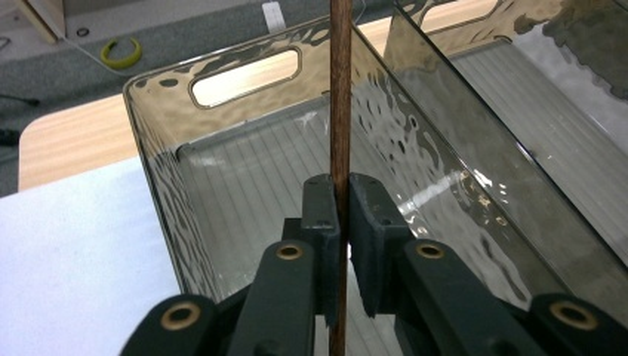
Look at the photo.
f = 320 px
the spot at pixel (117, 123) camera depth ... 0.30 m
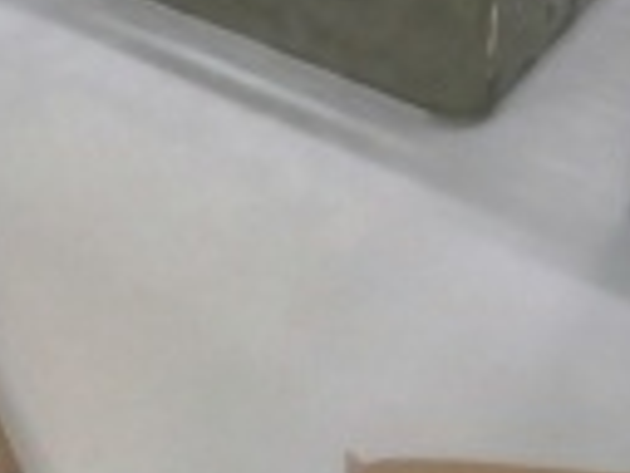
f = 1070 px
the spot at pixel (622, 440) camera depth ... 0.22 m
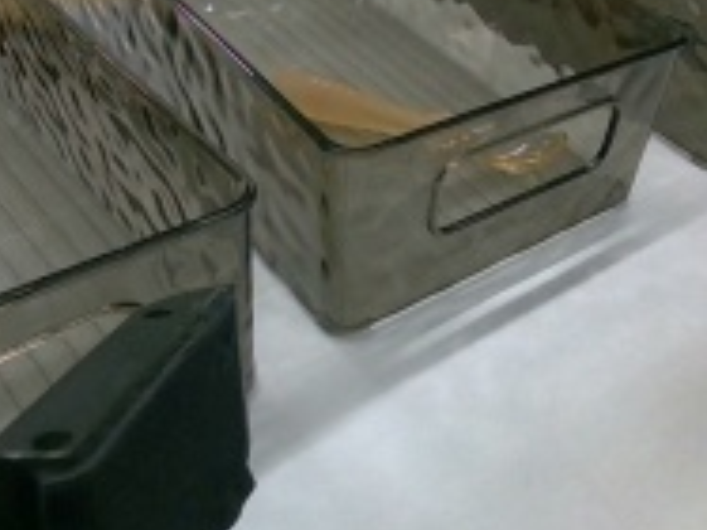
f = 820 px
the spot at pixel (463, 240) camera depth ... 0.28 m
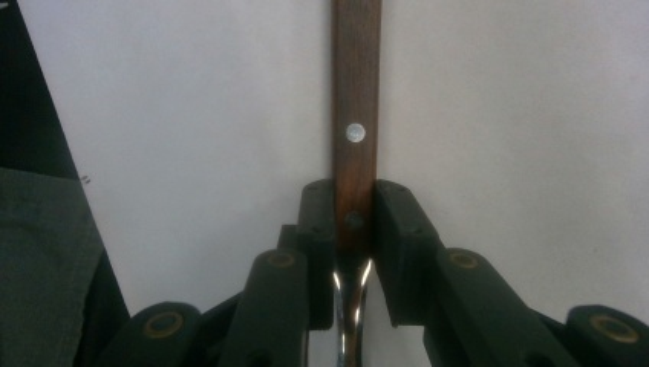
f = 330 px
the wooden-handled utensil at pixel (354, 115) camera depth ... 0.09 m
